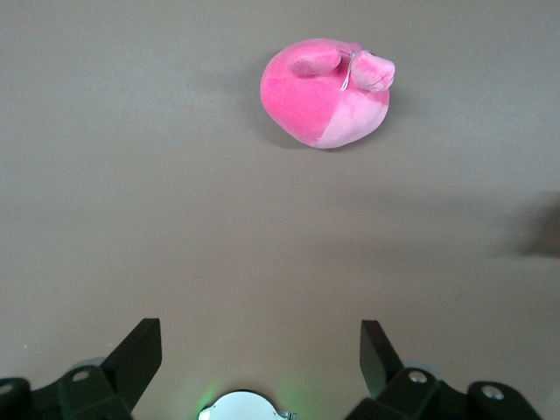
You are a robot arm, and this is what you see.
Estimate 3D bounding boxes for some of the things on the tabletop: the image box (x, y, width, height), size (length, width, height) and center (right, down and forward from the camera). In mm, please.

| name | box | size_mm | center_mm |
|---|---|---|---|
| pink plush toy | [261, 38, 134, 111] | [160, 127, 183] | [57, -152, 460] |

